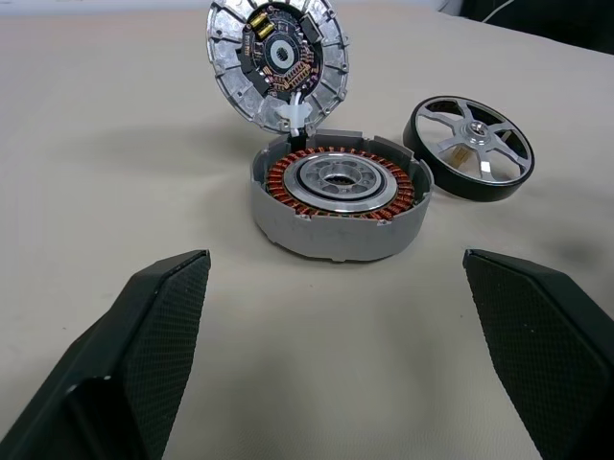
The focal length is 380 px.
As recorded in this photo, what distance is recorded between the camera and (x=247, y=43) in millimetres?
210

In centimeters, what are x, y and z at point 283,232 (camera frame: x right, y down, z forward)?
(-1.1, 0.1, 17.8)

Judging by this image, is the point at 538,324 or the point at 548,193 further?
the point at 548,193

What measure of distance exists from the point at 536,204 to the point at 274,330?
179 millimetres

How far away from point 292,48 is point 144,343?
0.208 m

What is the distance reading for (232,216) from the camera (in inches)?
8.14

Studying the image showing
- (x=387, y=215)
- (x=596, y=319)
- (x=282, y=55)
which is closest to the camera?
(x=596, y=319)

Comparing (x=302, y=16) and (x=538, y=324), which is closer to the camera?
(x=538, y=324)

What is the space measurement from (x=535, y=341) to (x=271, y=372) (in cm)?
9.0

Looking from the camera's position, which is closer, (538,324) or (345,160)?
(538,324)

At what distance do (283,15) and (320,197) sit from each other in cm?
11.7

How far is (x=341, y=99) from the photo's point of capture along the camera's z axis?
0.791ft

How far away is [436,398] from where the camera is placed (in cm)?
13.1

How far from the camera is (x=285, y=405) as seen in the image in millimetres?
127

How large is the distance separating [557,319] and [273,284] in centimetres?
11.9

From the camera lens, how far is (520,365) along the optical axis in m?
0.078

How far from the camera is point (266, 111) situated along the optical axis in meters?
0.217

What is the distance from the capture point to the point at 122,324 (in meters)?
0.064

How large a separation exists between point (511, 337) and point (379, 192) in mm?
119

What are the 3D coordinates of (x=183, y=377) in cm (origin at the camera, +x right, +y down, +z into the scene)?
(-2.8, 3.3, 8.4)

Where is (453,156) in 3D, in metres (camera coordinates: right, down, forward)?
(0.093, -0.047, 0.241)

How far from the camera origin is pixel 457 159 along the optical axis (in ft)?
0.785

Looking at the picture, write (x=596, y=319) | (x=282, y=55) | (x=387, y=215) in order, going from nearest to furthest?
1. (x=596, y=319)
2. (x=387, y=215)
3. (x=282, y=55)
